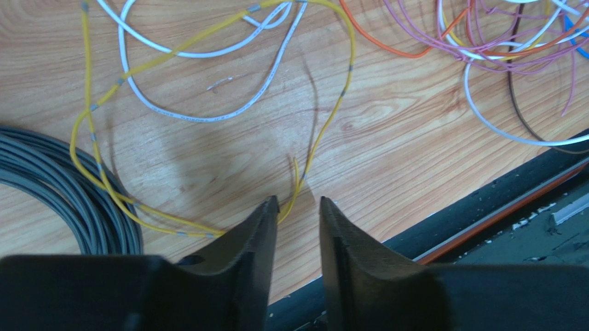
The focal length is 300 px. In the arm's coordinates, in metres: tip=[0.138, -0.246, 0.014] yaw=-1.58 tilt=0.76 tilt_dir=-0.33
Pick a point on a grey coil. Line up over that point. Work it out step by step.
Grey coil: pixel (62, 186)
Going straight down, the gripper lands at: (293, 202)
Error right in the picture ≈ -0.098 m
Error up in the picture ≈ 0.016 m
Picture right, in the arm's axes = (cos(yaw), sin(yaw)) = (cos(-1.58), sin(-1.58)) = (-0.009, -1.000)
Picture up, in the arm's axes = (-sin(yaw), cos(yaw)) = (1.000, -0.009)
Move = error right × picture right + error up × picture up = -0.098 × (-0.009, -1.000) + 0.016 × (1.000, -0.009) = (0.017, 0.098) m
Target = tip + move = (0.138, -0.246) + (0.017, 0.098) = (0.155, -0.148) m
Distance to move = √(0.017² + 0.098²) = 0.099 m
Lined up before moving (within 0.02 m)? 0.099 ≥ 0.02, so no
